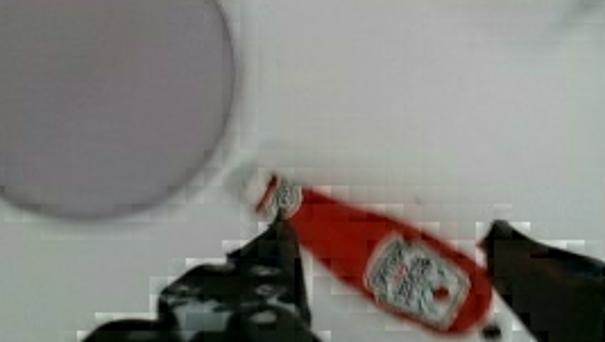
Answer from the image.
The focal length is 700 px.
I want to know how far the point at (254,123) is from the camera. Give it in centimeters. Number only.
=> 58.6
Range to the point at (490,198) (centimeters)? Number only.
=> 60.5
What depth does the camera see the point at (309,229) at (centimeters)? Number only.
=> 56.7
